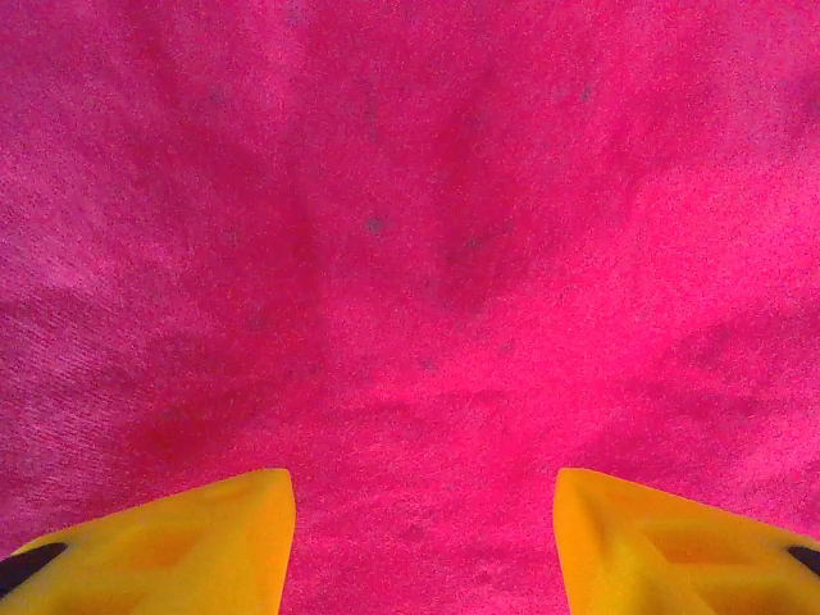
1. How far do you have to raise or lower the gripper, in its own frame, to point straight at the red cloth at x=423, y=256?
Up: 2.9 cm
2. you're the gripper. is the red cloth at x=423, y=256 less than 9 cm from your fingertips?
Yes
